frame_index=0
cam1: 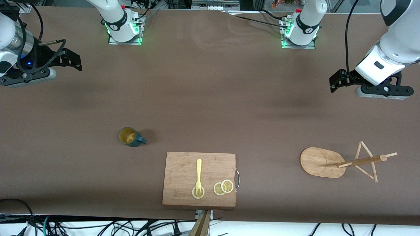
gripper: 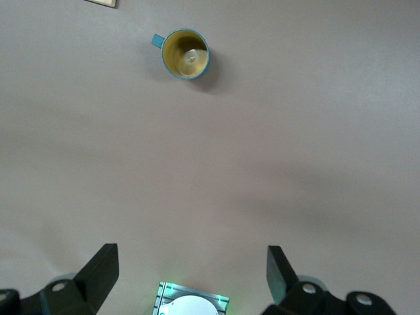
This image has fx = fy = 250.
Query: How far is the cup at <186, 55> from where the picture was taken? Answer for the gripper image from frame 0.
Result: about 51.6 cm
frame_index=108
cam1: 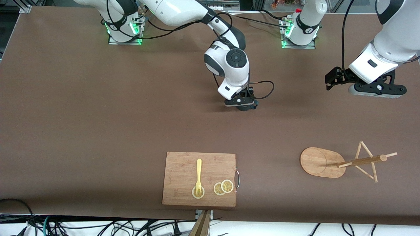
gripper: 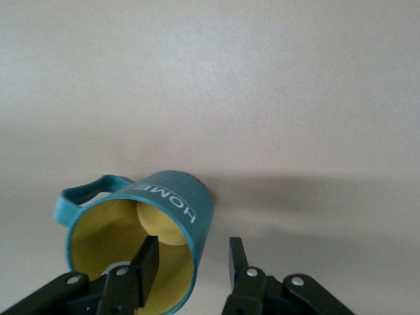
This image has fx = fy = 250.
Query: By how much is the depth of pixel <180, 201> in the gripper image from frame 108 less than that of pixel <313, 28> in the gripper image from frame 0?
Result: 32.3 cm
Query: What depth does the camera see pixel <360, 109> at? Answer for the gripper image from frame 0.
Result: about 52.6 cm
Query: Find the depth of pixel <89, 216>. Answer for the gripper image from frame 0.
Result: about 63.2 cm
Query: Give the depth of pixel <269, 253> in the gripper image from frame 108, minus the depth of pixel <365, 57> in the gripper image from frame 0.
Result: -26.7 cm
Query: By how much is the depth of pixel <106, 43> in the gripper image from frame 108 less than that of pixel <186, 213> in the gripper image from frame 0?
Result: 38.7 cm
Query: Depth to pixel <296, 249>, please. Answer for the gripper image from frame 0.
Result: about 62.6 cm
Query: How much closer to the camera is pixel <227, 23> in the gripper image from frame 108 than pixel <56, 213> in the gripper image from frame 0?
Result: 42.4 cm
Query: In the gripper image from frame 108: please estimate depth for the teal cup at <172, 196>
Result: about 16.6 cm
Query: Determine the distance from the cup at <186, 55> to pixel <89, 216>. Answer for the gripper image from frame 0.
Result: about 45.1 cm
